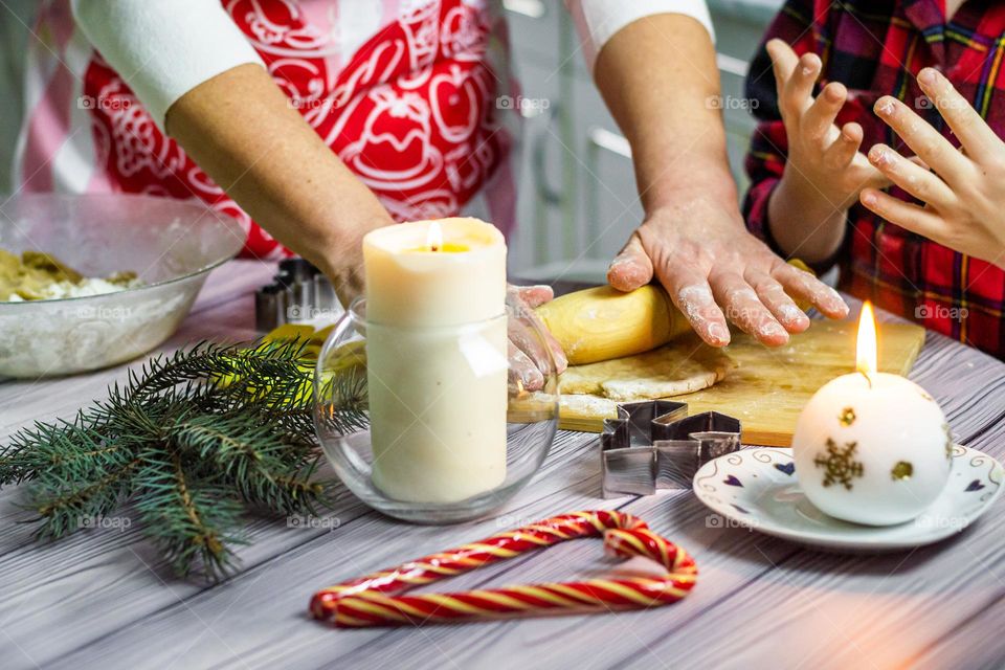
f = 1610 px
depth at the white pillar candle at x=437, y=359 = 30 inches
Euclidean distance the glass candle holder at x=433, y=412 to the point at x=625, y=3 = 22 inches
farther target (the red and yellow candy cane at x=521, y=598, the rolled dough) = the rolled dough
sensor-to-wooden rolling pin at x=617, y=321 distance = 40 inches
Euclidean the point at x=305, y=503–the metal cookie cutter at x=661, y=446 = 7 inches
